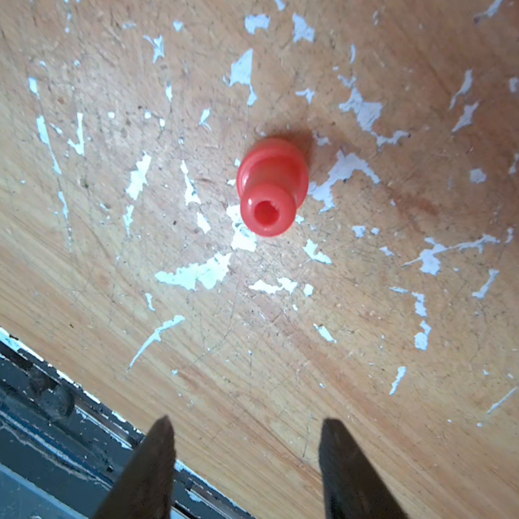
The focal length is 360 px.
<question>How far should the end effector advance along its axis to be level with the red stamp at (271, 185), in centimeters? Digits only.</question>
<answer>4.2</answer>
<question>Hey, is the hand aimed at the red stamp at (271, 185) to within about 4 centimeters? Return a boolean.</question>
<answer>False</answer>
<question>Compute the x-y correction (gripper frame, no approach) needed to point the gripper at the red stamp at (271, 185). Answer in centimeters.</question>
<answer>right by 0.6, then up by 5.2</answer>
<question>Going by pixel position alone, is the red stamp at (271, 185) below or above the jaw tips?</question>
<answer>Above</answer>
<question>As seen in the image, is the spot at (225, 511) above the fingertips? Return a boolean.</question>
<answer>False</answer>
